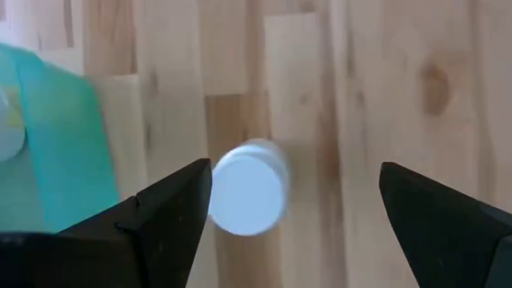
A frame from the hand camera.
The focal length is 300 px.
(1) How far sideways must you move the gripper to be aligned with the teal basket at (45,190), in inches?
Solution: left 4.8
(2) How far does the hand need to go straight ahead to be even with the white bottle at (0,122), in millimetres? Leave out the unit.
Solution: 42
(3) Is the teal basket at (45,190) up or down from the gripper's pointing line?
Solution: down
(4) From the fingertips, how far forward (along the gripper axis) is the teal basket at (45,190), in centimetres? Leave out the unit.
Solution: 2.8
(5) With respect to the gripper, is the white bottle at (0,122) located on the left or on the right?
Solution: left
